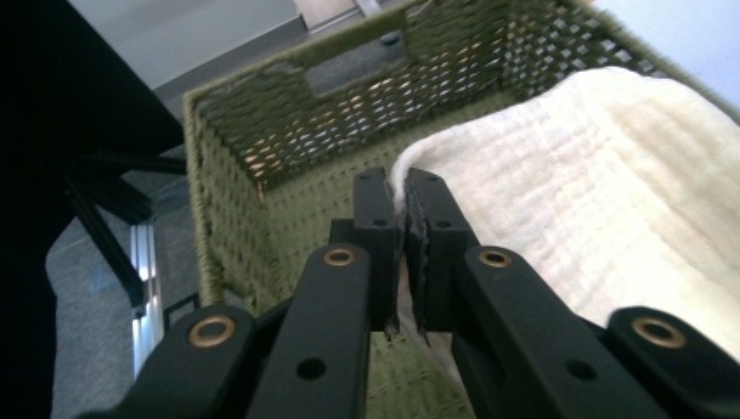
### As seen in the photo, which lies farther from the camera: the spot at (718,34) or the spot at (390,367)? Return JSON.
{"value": "spot at (718,34)"}

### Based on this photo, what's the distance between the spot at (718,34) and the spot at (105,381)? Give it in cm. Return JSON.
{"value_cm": 134.1}

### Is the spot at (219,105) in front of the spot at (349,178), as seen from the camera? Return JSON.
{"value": true}

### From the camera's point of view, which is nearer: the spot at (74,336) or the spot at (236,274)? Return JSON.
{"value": "spot at (236,274)"}

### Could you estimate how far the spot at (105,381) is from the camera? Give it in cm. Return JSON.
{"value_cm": 98.7}

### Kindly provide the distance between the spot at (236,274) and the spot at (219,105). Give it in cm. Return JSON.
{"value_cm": 13.4}

